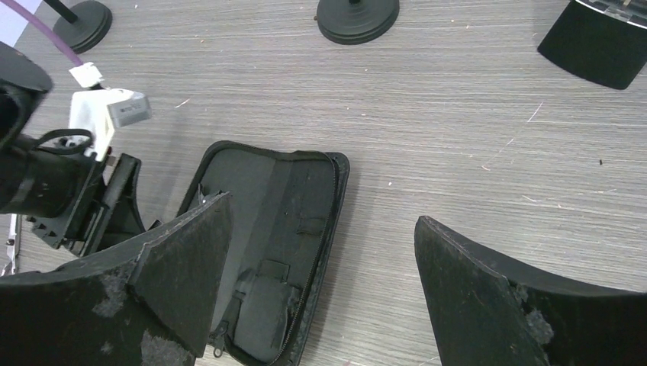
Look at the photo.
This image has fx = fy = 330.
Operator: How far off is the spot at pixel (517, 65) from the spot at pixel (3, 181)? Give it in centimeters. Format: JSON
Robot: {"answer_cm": 48.3}
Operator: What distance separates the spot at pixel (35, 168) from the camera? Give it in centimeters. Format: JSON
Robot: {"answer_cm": 25.6}
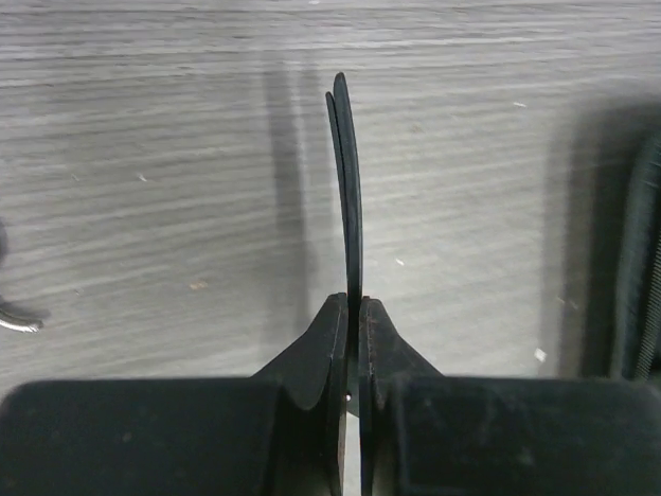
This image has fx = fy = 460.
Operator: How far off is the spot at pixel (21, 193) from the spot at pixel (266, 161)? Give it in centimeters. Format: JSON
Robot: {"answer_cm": 7.2}
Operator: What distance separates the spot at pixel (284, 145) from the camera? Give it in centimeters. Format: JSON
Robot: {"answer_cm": 15.5}
